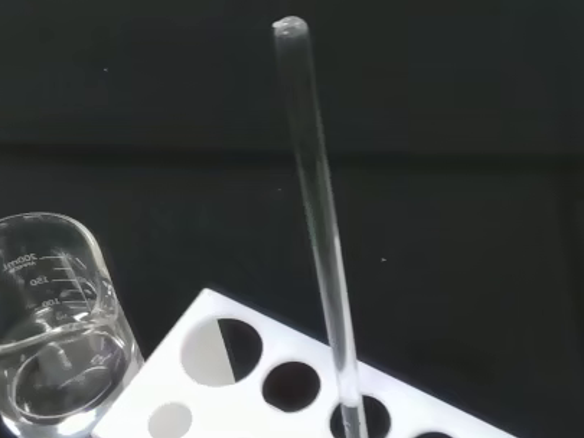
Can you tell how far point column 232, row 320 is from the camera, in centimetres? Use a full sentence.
From the lens, point column 232, row 320 is about 35.2 centimetres away.
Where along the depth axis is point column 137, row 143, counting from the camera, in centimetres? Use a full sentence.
Relative to the camera, point column 137, row 143 sits at a depth of 53.7 centimetres.
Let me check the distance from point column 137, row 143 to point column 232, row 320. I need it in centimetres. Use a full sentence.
A straight line from point column 137, row 143 to point column 232, row 320 would be 21.6 centimetres long.
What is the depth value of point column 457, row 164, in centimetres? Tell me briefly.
Point column 457, row 164 sits 50.3 centimetres from the camera.
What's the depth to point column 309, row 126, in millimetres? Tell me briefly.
Point column 309, row 126 is at a depth of 219 millimetres.
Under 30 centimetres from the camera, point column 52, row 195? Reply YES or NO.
NO
